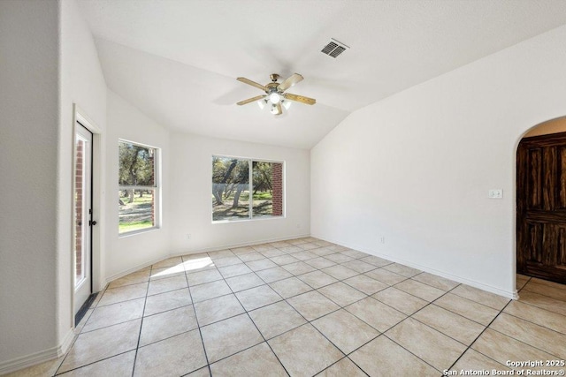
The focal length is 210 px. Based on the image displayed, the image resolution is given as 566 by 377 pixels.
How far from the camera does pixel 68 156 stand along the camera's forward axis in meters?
1.95

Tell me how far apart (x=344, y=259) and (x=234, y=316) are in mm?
2577

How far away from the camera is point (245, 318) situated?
2.29m

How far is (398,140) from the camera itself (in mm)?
3891

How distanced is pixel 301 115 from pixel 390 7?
8.25 ft

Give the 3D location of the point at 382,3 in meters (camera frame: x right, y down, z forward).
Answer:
(0.98, -1.84, 2.07)

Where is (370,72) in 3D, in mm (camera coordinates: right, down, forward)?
(1340, -1782, 3219)

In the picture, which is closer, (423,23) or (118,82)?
(423,23)

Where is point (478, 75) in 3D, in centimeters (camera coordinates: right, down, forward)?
(271, -158, 291)

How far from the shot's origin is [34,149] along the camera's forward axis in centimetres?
171

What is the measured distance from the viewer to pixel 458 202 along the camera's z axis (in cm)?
314

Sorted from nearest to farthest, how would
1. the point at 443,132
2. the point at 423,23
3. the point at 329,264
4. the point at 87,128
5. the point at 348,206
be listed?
the point at 423,23, the point at 87,128, the point at 443,132, the point at 329,264, the point at 348,206

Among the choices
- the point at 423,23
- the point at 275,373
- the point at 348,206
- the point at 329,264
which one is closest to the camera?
the point at 275,373

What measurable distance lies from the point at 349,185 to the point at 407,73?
2424mm

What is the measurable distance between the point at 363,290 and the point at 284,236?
311 centimetres

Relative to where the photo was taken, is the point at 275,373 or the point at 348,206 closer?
the point at 275,373

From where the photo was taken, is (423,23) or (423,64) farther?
(423,64)

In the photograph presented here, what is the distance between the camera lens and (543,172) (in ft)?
10.3

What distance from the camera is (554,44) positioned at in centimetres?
236

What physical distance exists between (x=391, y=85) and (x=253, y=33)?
8.21 ft

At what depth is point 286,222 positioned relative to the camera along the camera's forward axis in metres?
5.87

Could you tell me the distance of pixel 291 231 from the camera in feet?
19.5

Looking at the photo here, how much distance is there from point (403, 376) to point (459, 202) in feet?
8.61
